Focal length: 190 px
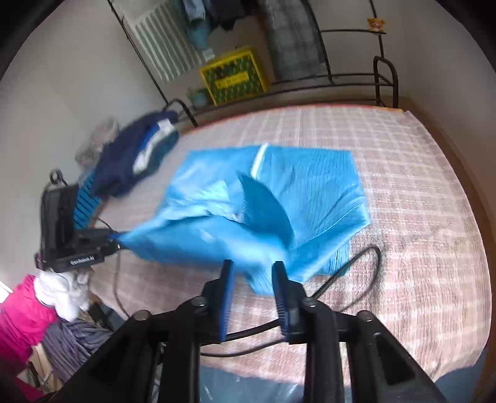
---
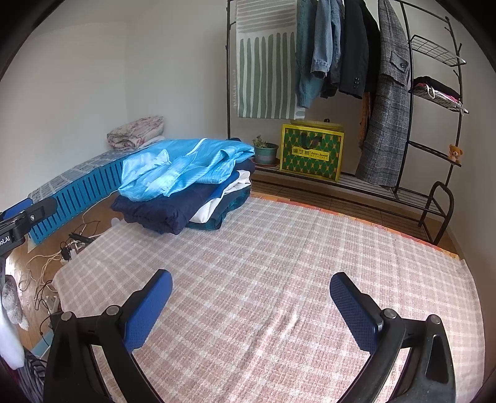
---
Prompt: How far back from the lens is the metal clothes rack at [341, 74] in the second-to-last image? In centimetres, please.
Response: About 83.0 cm

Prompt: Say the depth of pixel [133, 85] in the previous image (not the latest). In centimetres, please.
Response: About 131.7 cm

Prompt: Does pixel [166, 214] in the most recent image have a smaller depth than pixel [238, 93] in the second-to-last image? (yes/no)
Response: Yes

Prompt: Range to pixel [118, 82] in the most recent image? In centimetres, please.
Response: About 174.5 cm

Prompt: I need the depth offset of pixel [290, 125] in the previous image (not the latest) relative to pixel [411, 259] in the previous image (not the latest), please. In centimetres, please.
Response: About 26.1 cm

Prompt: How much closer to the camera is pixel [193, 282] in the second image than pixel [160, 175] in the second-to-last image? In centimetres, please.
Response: 20.9 cm

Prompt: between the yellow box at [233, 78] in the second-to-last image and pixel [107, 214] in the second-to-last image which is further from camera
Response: The yellow box at [233, 78] in the second-to-last image

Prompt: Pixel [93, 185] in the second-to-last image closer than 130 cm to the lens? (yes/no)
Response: Yes

